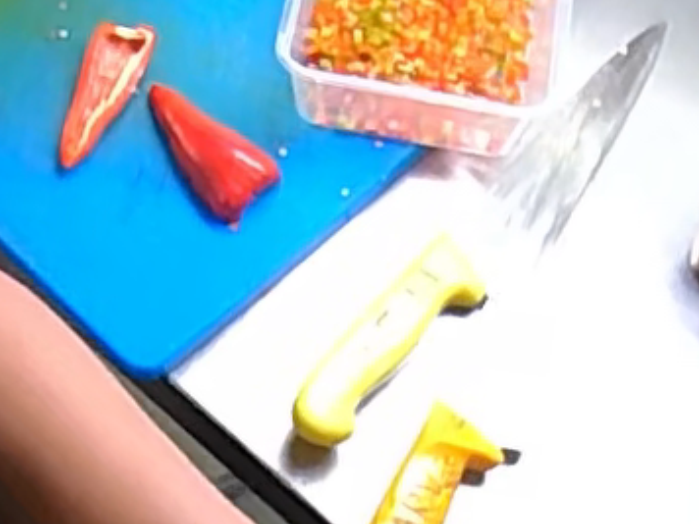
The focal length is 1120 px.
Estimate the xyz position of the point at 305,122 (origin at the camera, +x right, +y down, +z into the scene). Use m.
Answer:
(-0.026, -0.079, 0.632)

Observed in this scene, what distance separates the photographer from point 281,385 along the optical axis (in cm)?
56.2

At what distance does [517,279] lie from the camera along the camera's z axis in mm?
642

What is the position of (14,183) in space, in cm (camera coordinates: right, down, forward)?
(-18.5, -4.4, 60.5)

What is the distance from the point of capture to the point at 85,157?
60.8 cm

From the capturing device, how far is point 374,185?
62.8cm

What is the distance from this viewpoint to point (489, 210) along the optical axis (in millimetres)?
647

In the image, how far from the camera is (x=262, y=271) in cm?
59.3

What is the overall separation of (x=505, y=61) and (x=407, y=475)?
264 millimetres

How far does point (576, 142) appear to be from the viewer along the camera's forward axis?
26.47 inches

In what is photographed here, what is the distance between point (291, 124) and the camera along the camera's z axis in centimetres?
63.0

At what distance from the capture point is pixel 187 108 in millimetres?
617

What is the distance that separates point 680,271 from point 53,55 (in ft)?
1.242

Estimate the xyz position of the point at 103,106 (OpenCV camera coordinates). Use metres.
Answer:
(-0.138, -0.087, 0.616)
